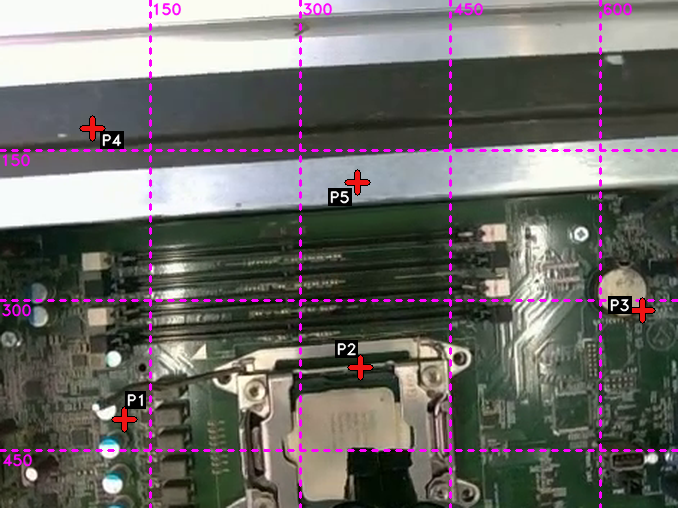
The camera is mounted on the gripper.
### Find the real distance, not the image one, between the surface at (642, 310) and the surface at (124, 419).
~0.21 m

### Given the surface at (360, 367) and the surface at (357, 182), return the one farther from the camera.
The surface at (360, 367) is deeper.

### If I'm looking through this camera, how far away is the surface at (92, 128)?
Estimated at 0.08 m.

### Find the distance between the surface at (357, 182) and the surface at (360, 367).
roughly 0.16 m

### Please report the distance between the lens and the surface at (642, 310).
I'd say 0.23 m.

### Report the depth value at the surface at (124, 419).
Close to 0.22 m.

